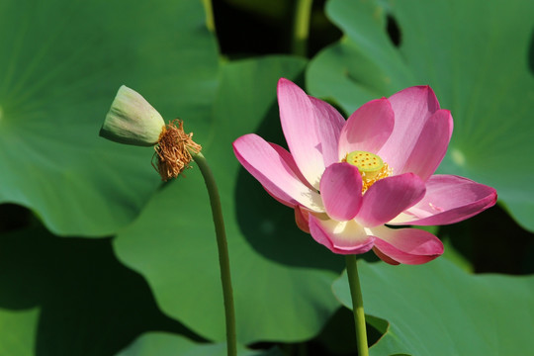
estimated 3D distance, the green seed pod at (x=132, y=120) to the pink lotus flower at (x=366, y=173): 195mm
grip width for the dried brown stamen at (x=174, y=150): 30mm
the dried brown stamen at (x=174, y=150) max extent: 44mm
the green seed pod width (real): 39mm
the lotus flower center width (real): 34mm
